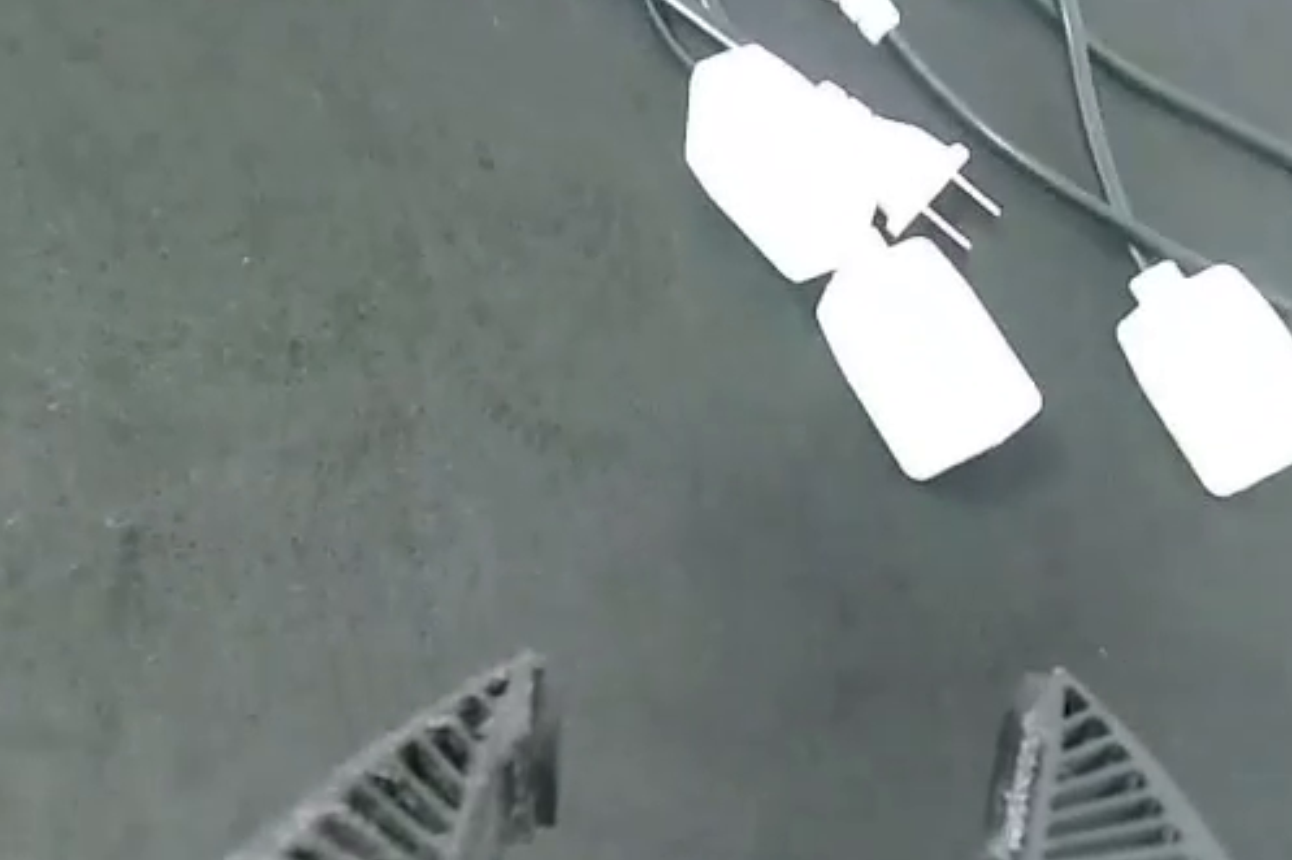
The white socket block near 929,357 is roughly 36 millimetres across.
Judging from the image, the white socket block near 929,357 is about 54 millimetres long.
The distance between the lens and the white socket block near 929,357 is 269 millimetres.
